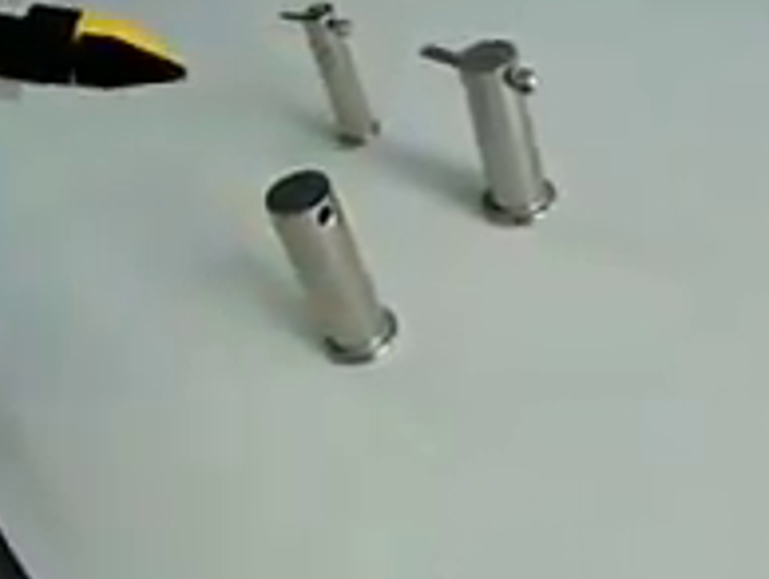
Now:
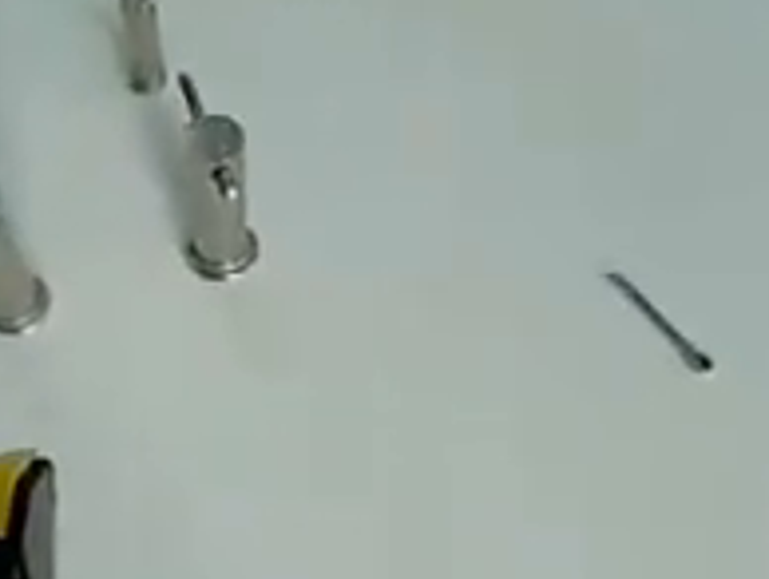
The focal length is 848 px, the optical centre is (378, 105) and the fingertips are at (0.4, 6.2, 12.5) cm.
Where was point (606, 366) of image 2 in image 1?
out of view
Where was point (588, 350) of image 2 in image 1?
out of view
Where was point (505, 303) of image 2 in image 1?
[767, 117]
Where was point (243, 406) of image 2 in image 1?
[620, 293]
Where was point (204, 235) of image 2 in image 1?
[501, 186]
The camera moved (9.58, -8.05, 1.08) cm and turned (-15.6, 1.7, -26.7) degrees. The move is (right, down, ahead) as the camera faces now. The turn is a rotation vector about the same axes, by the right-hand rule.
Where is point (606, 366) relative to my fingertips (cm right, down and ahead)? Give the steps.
In image 1: out of view, so can't triangulate
Depth by eye ≈ 27.9 cm
Right of the camera ≈ 8.0 cm
Down from the camera ≈ 9.1 cm
From the fingertips = (right, down, depth) - fingertips = (8.0, 9.1, 27.9) - (0.4, 6.2, 12.5) = (7.6, 2.9, 15.4) cm
Would closing now pinch that exact spot? no
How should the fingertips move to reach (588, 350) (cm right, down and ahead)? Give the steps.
In image 1: out of view, so can't triangulate
Depth by eye ≈ 28.3 cm
Right of the camera ≈ 7.4 cm
Down from the camera ≈ 8.6 cm
From the fingertips = (right, down, depth) - fingertips = (7.4, 8.6, 28.3) - (0.4, 6.2, 12.5) = (7.0, 2.4, 15.8) cm
Would closing now pinch that exact spot? no
